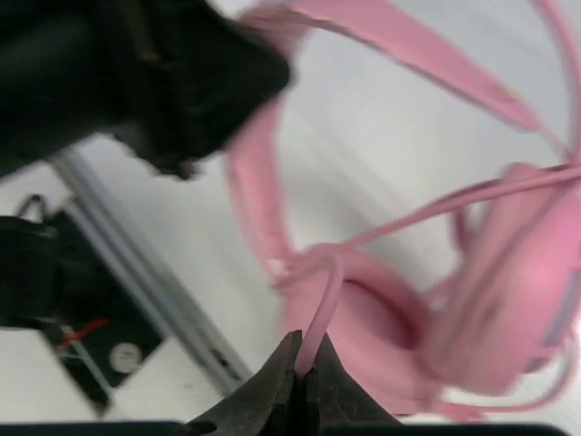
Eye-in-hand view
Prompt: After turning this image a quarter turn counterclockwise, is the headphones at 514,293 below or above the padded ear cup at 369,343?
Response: above

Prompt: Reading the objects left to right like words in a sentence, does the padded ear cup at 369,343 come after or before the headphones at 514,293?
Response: before

